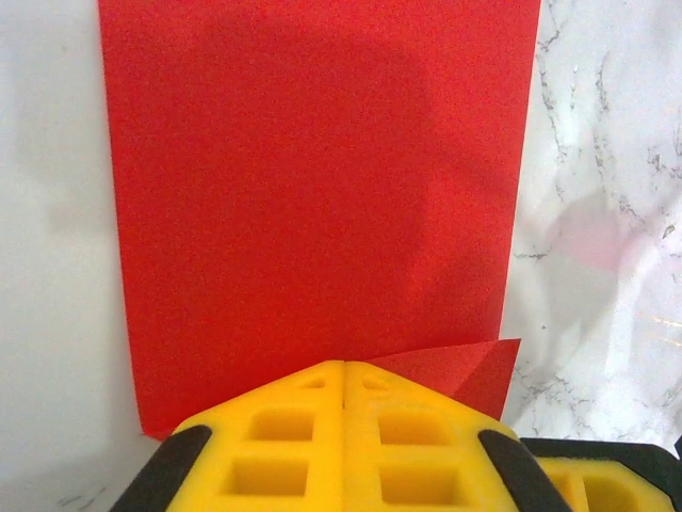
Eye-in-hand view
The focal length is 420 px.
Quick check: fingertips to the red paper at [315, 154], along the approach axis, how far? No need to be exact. 1 cm from the fingertips.
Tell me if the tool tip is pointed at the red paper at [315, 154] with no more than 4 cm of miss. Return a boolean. False
